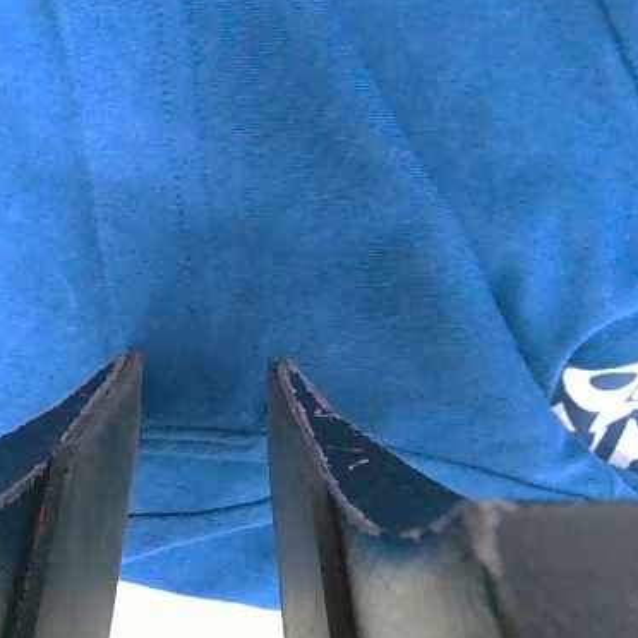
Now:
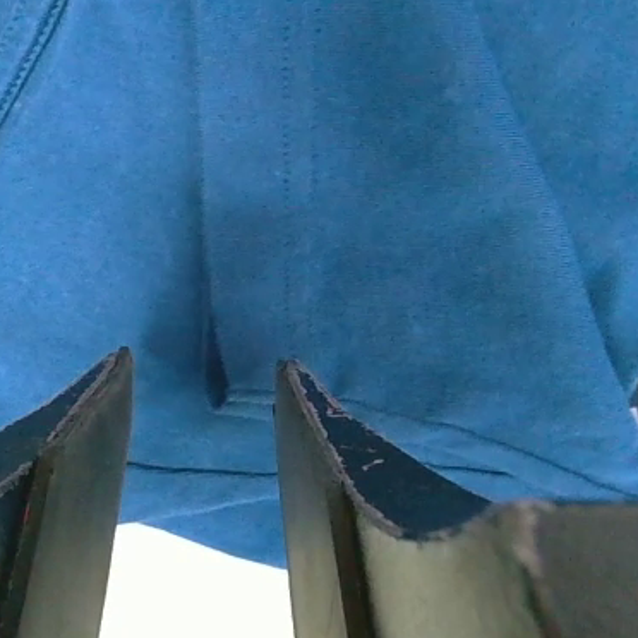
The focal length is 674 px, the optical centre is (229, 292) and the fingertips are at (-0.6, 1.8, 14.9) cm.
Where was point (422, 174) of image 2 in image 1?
[316, 196]
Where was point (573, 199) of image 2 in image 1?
[467, 207]
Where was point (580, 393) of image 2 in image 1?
[499, 397]
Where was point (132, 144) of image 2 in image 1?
[22, 191]
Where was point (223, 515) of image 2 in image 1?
[163, 557]
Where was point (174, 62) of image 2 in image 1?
[54, 105]
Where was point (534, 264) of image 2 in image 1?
[437, 275]
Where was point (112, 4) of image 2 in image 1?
out of view
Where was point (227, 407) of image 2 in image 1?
[148, 447]
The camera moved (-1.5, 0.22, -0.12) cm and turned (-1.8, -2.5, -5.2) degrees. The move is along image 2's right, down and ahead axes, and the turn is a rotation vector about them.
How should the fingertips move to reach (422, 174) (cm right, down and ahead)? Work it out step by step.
Same point in image 1: (316, 196)
Lens distortion: small
Without the rotation = (316, 196) rotated by (1.8, 2.5, 5.2) degrees = (356, 183)
Shift in x = 356 − 422 = -66 px
Pixels from centre = 356 − 229 = 127 px
Depth = (focal length × move right − pixels from centre × move ahead) / shift = (674 × (-1.5) − 127 × (-0.12)) / (-66) = (-1011 − (-15.24)) / (-66) = -995.76 / (-66) = 15.1 cm
Right of the camera = (x − centre x) × depth / focal length = (422 − 229) × 15.1 / 674 = 4.3 cm
Down from the camera = (y − centre y) × depth / focal length = (174 − 292) × 15.1 / 674 = -2.6 cm
Offset = (right, down, depth) − fingertips = (4.3, -2.6, 15.1) − (-0.6, 1.8, 14.9) = (4.9, -4.4, 0.2) cm
Would the fingertips close on that exact spot? no
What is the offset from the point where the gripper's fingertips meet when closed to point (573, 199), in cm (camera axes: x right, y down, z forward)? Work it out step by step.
Same point in image 1: (467, 207)
Lens distortion: small
Without the rotation = (467, 207) rotated by (1.8, 2.5, 5.2) degrees = (510, 208)
Shift in x = 510 − 573 = -63 px
Pixels from centre = 510 − 229 = 281 px
Depth = (focal length × move right − pixels from centre × move ahead) / shift = (674 × (-1.5) − 281 × (-0.12)) / (-63) = (-1011 − (-33.72)) / (-63) = -977.28 / (-63) = 15.5 cm
Right of the camera = (x − centre x) × depth / focal length = (573 − 229) × 15.5 / 674 = 7.9 cm
Down from the camera = (y − centre y) × depth / focal length = (199 − 292) × 15.5 / 674 = -2.1 cm
Offset = (right, down, depth) − fingertips = (7.9, -2.1, 15.5) − (-0.6, 1.8, 14.9) = (8.5, -3.9, 0.6) cm
Would the fingertips close on that exact spot? no
